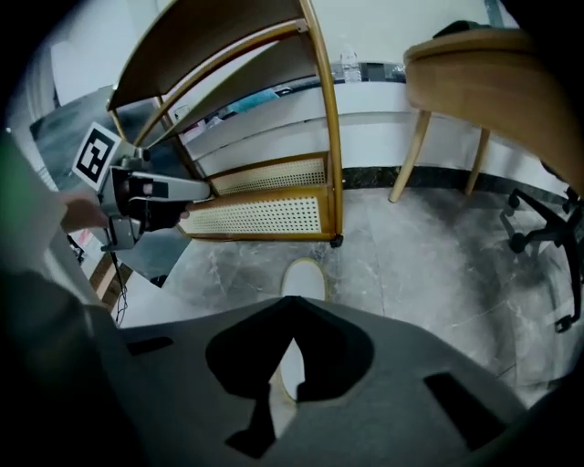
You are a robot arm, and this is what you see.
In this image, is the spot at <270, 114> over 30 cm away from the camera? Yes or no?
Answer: Yes.
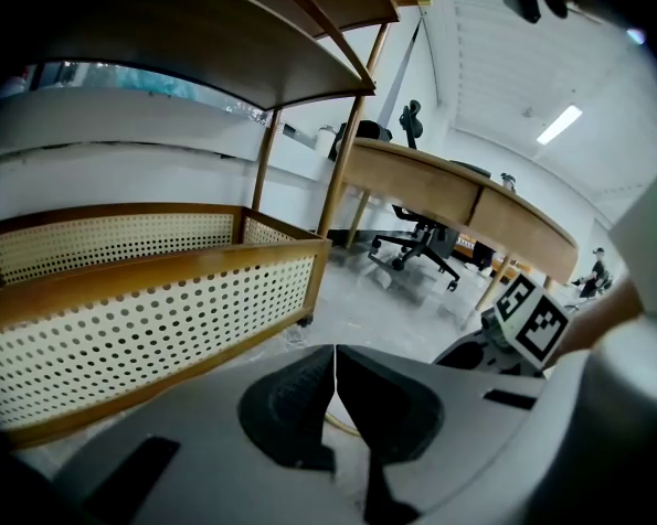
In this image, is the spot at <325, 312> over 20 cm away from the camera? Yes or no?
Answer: Yes.
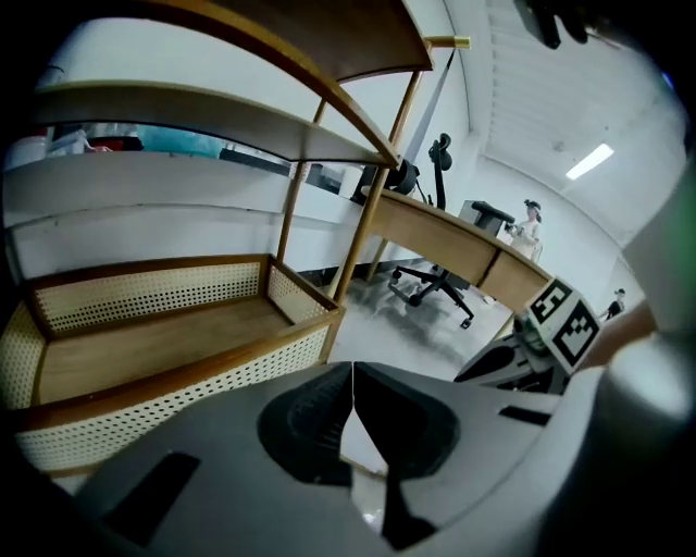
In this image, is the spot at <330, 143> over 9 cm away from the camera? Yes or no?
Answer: Yes.
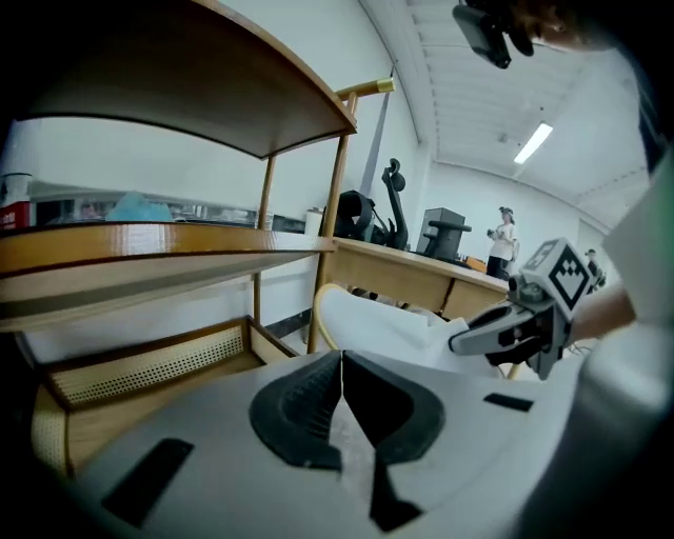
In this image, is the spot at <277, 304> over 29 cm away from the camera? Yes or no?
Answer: Yes.
